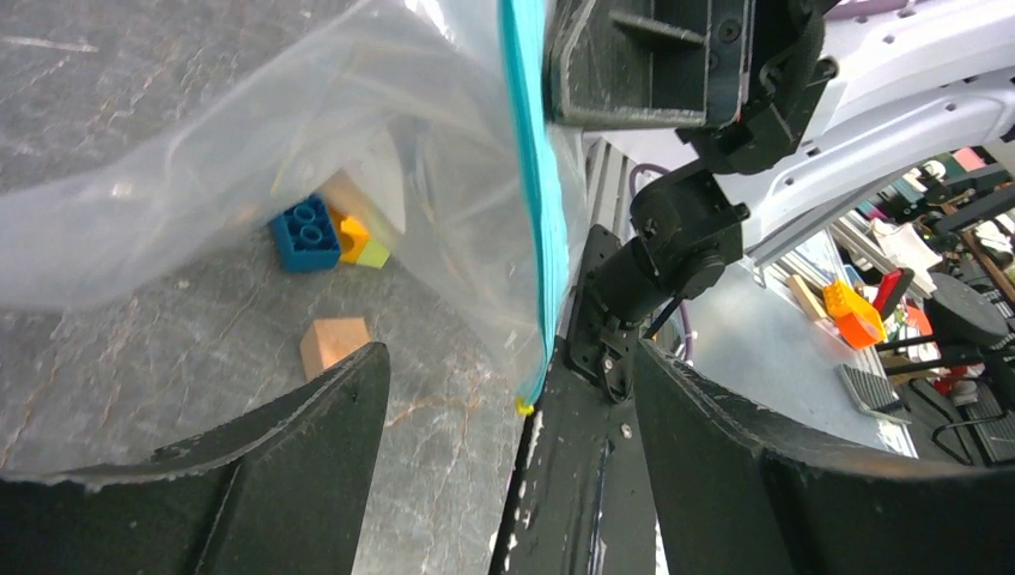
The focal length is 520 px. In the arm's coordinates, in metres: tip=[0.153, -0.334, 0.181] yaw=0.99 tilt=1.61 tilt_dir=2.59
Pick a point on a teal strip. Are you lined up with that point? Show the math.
Teal strip: pixel (534, 193)
Going straight down, the gripper lands at: (334, 524)
Gap right in the picture ~ -0.024 m, after correcting for the viewing angle (in raw pixels, the point is right of the landing spot)
Gap up in the picture ~ 0.002 m
Picture right, in the arm's axes = (cos(yaw), sin(yaw)) = (cos(0.99), sin(0.99)) = (0.549, 0.836)
Picture up, in the arm's axes = (-sin(yaw), cos(yaw)) = (-0.836, 0.549)
Move = gap right * picture right + gap up * picture up = -0.024 * (0.549, 0.836) + 0.002 * (-0.836, 0.549) = (-0.015, -0.019) m
Target = tip + move = (0.153, -0.334) + (-0.015, -0.019) = (0.138, -0.353) m
Distance to move = sqrt((-0.015)**2 + (-0.019)**2) = 0.024 m
Lined up (within 0.02 m)? 0.024 >= 0.02, so no
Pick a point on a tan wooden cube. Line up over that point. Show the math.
Tan wooden cube: pixel (334, 343)
Going straight down, the gripper lands at: (334, 524)
Gap right in the picture ~ -0.029 m
Gap up in the picture ~ 0.082 m
Picture right, in the arm's axes = (cos(yaw), sin(yaw)) = (cos(0.99), sin(0.99)) = (0.549, 0.836)
Picture up, in the arm's axes = (-sin(yaw), cos(yaw)) = (-0.836, 0.549)
Move = gap right * picture right + gap up * picture up = -0.029 * (0.549, 0.836) + 0.082 * (-0.836, 0.549) = (-0.084, 0.021) m
Target = tip + move = (0.153, -0.334) + (-0.084, 0.021) = (0.069, -0.313) m
Distance to move = sqrt((-0.084)**2 + 0.021**2) = 0.087 m
Lined up before moving (within 0.02 m)? 0.087 >= 0.02, so no
